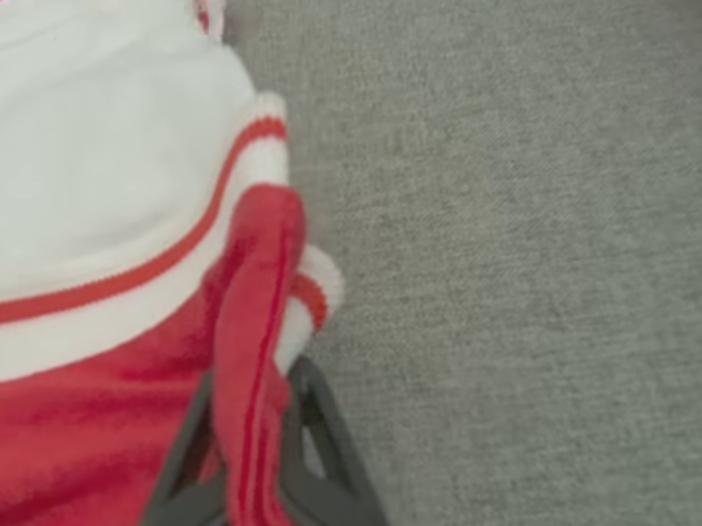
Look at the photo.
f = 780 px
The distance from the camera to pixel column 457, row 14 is 8.1 inches.
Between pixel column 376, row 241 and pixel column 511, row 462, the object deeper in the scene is pixel column 376, row 241.
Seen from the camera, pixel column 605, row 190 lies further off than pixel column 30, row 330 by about 1.0 inches.
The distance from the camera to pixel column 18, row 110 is 6.8 inches.
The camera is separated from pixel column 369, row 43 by 7.9 inches.
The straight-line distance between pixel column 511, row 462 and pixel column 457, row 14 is 4.8 inches.
